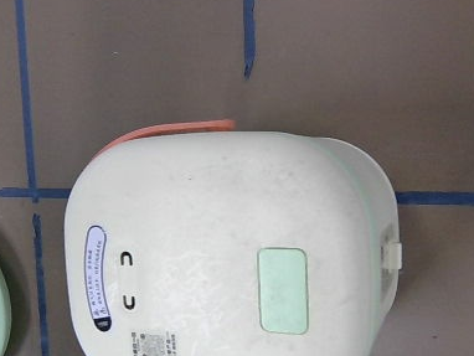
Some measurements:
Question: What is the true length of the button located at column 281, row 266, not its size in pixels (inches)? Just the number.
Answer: 1.7

